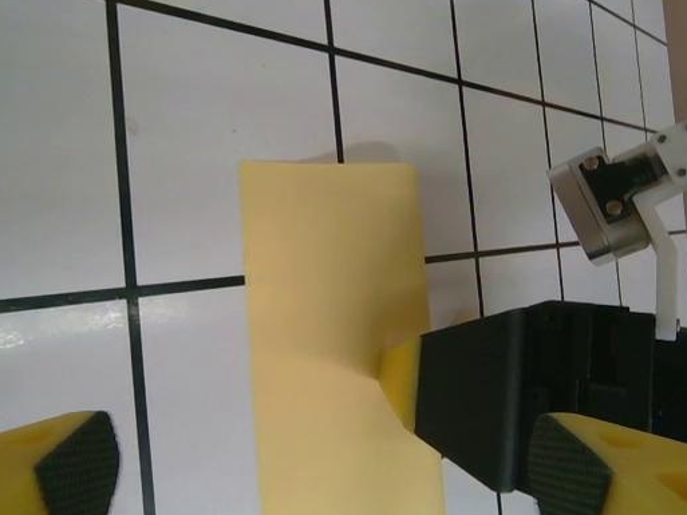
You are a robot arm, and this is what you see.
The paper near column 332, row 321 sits 230 millimeters from the camera.
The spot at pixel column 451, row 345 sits 191 millimeters from the camera.
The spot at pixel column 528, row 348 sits 181 millimeters from the camera.
